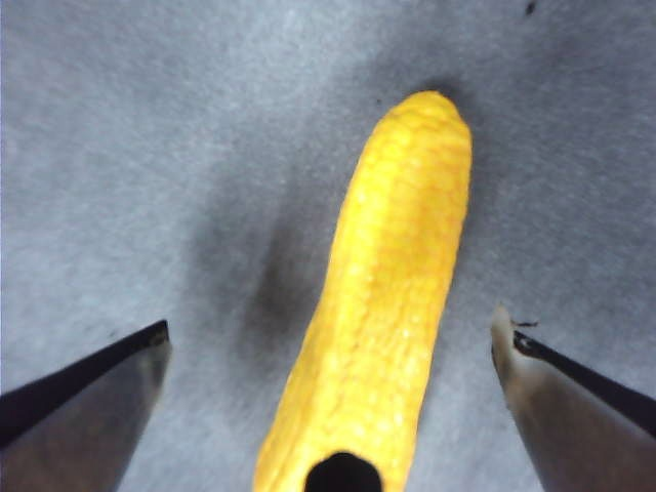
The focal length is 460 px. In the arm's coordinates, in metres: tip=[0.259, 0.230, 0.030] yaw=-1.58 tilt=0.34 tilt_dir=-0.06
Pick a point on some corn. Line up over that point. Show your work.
Corn: pixel (400, 255)
Spot straight below the gripper: (335, 333)
Gap right in the image ≈ 0.016 m
Gap up in the image ≈ 0.024 m
Image right, in the arm's axes = (cos(yaw), sin(yaw)) = (cos(-1.58), sin(-1.58)) = (-0.009, -1.000)
Image up, in the arm's axes = (-sin(yaw), cos(yaw)) = (1.000, -0.009)
Move = gap right · image right + gap up · image up = 0.016 · (-0.009, -1.000) + 0.024 · (1.000, -0.009) = (0.024, -0.016) m
New position = tip + move = (0.259, 0.230) + (0.024, -0.016) = (0.283, 0.214) m
Distance to move = √(0.024² + (-0.016)²) = 0.029 m
Lined up to begin with (within 0.02 m)? 0.029 ≥ 0.02, so no
